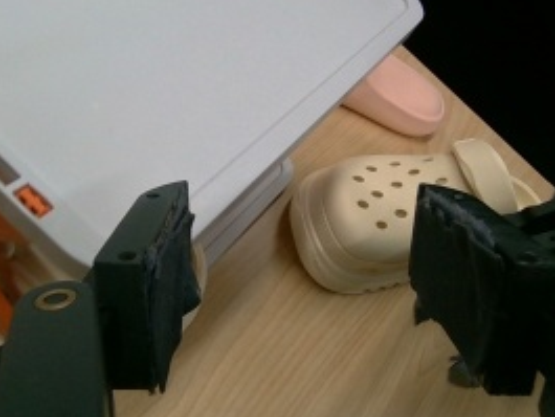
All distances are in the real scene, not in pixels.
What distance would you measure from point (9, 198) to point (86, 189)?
0.77 inches

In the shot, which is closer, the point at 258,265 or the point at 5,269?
the point at 5,269

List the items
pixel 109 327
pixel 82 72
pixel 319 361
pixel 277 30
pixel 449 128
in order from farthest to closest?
pixel 449 128, pixel 319 361, pixel 277 30, pixel 82 72, pixel 109 327

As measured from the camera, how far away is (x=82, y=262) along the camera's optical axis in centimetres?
11.0

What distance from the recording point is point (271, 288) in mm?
329

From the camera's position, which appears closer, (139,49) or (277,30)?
(139,49)

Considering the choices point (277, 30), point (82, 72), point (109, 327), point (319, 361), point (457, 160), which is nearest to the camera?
point (109, 327)

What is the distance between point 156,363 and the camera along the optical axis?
0.076 m

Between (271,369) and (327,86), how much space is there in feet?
0.630

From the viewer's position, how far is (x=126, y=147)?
136 millimetres

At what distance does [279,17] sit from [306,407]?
9.19 inches

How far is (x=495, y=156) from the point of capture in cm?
33.0

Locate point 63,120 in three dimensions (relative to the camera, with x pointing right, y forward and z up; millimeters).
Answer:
(-63, 131, 26)

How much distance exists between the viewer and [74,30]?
0.149 metres

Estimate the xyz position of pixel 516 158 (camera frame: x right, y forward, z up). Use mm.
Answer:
(288, 560, 61)

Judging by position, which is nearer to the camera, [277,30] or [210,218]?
[210,218]

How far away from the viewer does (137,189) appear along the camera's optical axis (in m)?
0.130

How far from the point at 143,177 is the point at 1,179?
3.7 cm

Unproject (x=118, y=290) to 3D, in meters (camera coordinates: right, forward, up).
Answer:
(-0.025, 0.071, -0.013)

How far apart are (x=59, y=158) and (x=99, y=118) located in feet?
0.063

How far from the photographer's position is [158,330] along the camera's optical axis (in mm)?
77

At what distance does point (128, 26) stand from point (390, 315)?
0.945 ft

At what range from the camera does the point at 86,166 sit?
0.127 metres
